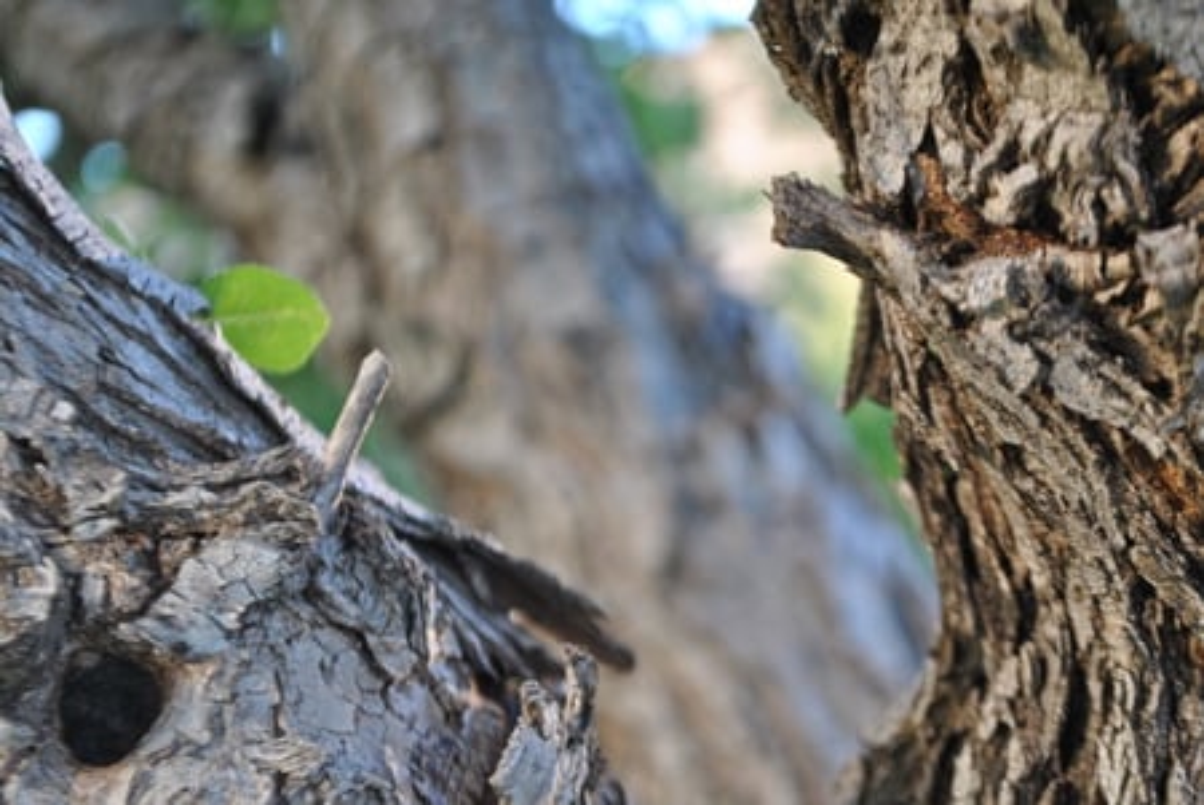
What's the actual width across the dark knot hole at (108,707) in inches?

1.1

What's the actual width across the green leaf at (266,316) in inches?

1.0

What's the actual width across the thin dry stick in inches?

0.3

Please, the length of the thin dry stick in inches?

1.8

